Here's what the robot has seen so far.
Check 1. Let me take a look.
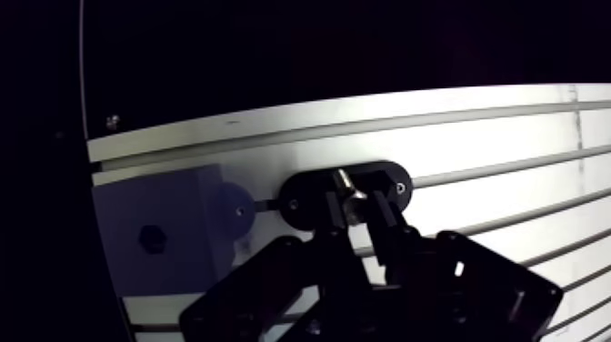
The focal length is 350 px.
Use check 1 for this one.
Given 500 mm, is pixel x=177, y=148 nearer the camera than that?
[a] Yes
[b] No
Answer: [a]
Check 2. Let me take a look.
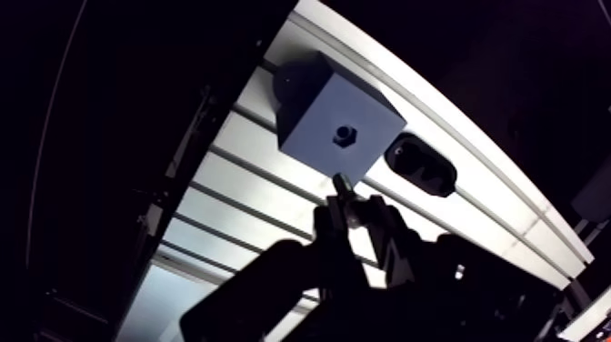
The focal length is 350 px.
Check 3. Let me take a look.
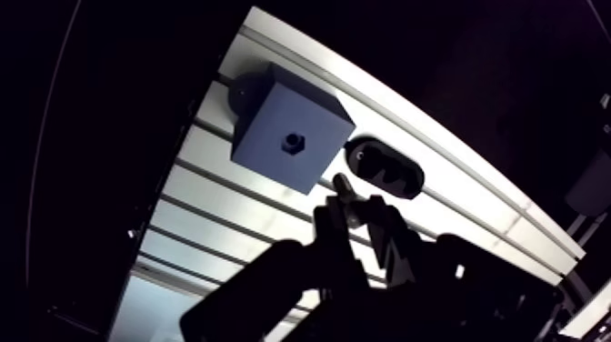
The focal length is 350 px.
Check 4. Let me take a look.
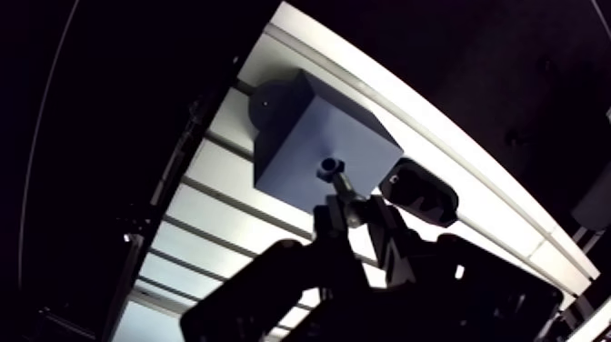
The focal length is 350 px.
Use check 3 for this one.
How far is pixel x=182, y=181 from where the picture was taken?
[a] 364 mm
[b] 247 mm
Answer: [a]
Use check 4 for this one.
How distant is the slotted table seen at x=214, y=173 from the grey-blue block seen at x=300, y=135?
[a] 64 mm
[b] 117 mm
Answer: [b]
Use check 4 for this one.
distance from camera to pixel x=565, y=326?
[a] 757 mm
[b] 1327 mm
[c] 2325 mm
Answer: [b]
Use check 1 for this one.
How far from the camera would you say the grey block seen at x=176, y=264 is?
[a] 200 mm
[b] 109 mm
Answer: [a]
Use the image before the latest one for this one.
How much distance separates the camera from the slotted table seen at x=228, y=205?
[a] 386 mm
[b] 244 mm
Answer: [a]
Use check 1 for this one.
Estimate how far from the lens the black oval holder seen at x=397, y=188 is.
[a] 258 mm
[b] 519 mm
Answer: [a]
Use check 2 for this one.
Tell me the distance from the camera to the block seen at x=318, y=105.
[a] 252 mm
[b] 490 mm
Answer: [a]
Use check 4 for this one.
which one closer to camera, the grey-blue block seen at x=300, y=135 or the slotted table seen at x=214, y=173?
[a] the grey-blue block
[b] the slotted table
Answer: [a]
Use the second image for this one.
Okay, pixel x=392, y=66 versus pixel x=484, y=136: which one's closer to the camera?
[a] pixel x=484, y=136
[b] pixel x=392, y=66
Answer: [b]
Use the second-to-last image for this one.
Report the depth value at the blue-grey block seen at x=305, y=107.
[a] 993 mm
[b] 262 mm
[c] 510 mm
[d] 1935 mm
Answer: [b]
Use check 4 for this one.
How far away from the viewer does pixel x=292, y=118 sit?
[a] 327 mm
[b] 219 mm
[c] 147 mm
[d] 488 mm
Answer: [b]
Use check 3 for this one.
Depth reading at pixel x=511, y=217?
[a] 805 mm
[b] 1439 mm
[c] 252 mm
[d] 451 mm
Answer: [d]
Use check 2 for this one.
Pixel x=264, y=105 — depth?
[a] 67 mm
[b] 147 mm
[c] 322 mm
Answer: [c]
